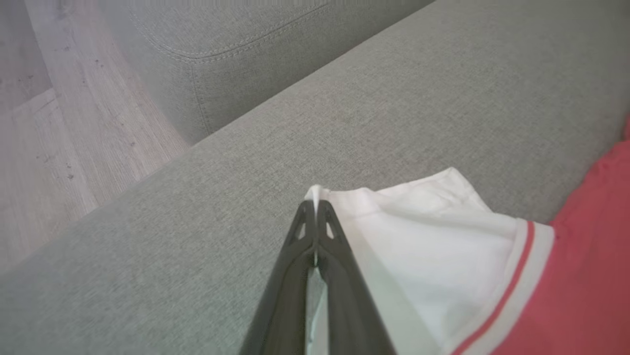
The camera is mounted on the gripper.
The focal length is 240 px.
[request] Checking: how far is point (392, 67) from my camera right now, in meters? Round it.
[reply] 0.20 m.
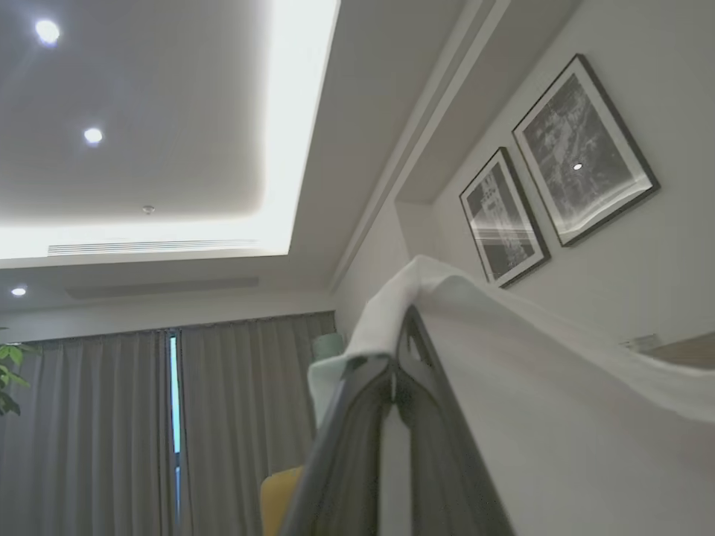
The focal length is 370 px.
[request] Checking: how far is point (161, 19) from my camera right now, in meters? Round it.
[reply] 1.56 m.
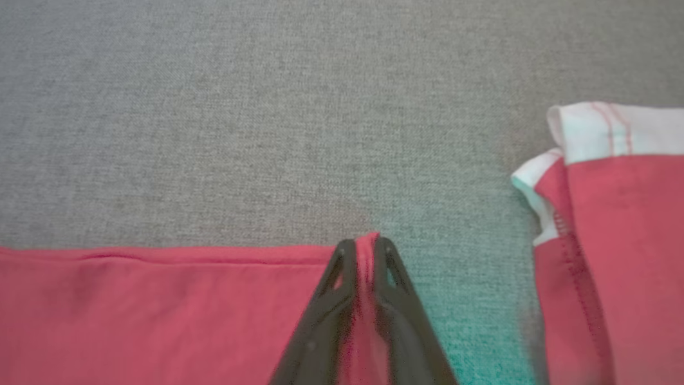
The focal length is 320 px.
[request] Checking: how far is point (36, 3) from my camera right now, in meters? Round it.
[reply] 0.18 m.
